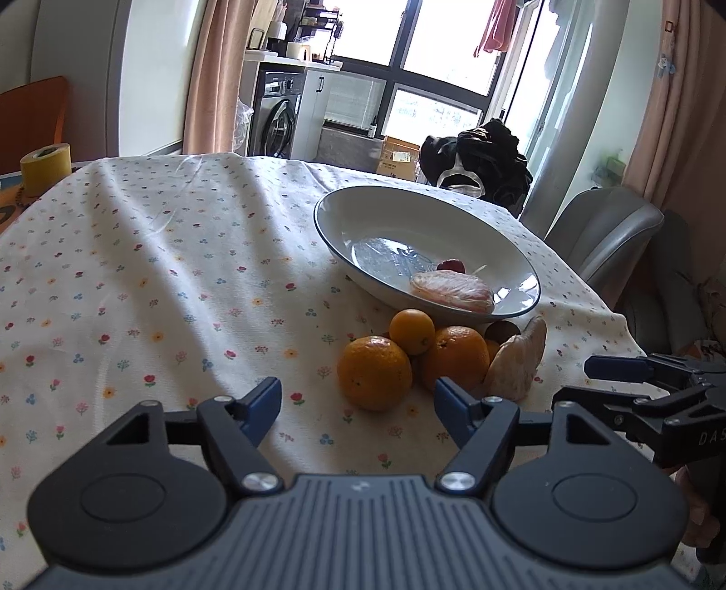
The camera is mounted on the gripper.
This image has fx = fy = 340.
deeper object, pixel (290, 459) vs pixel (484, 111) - Pixel (484, 111).
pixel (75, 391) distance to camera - 13 cm.
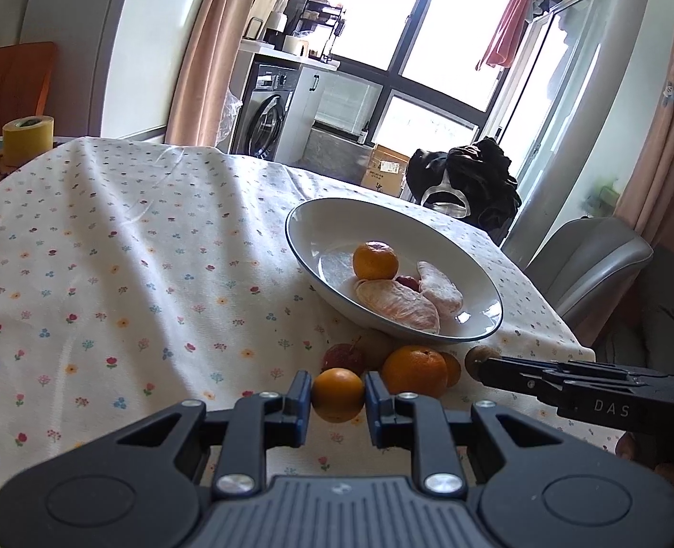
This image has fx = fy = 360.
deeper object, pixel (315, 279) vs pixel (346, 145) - Pixel (346, 145).
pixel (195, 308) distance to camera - 23 cm.
